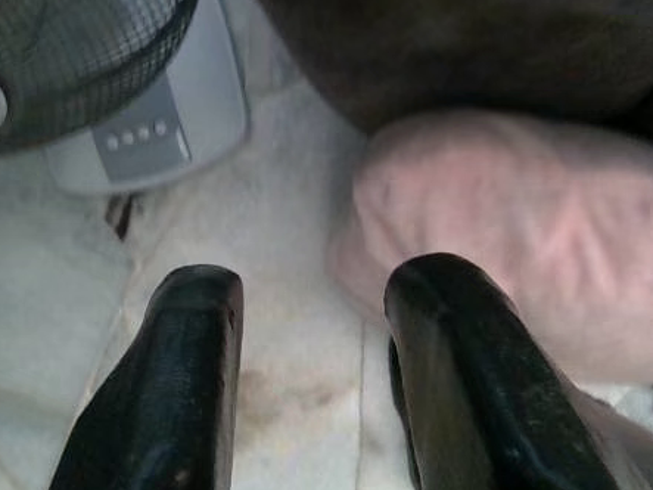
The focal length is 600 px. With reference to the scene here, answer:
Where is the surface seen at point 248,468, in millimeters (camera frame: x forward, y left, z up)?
(642, 86, -245)

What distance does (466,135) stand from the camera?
32.9 cm

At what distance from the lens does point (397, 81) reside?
1.000ft

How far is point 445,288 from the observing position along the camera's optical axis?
0.275 ft

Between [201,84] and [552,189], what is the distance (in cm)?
39.6

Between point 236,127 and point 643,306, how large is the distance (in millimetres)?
423

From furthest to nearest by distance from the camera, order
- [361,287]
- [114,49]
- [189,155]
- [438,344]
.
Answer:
1. [189,155]
2. [361,287]
3. [114,49]
4. [438,344]

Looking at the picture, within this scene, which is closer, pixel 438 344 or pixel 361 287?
pixel 438 344

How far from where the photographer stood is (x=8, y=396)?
2.192ft

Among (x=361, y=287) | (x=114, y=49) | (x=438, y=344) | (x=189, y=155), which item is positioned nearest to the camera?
(x=438, y=344)

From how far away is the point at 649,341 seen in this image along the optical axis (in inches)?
14.06

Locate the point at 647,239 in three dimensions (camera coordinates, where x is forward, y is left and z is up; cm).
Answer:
(32.9, -17.0, 0.3)

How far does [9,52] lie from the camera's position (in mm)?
264

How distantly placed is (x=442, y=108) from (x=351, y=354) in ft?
1.174

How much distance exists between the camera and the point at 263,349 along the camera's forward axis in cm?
64.5

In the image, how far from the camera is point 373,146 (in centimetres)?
33.6

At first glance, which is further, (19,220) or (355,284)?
(19,220)

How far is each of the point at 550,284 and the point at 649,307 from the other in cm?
5.6

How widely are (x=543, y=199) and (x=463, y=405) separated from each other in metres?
0.283

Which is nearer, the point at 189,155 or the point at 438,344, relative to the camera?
the point at 438,344

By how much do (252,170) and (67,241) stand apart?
236 millimetres

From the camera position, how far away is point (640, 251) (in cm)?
32.9

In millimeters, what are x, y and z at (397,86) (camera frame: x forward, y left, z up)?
(311, -36, 82)
